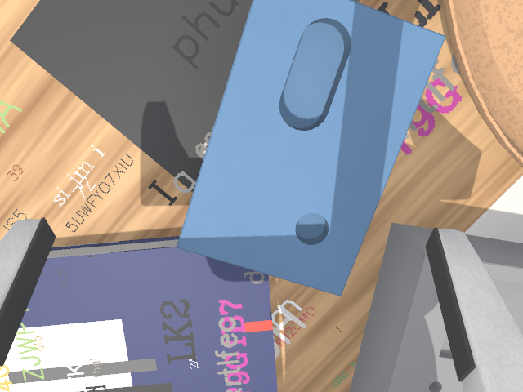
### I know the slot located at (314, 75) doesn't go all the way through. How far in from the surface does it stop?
~1.0 centimeters

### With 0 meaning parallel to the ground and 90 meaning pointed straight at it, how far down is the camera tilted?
~76 deg

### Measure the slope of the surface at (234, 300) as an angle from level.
~0 deg

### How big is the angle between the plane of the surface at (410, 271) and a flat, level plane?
~90 deg

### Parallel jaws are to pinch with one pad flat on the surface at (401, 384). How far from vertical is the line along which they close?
~0 deg

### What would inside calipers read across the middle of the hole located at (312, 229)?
~1.1 centimeters

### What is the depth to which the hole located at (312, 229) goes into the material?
~0.6 centimeters

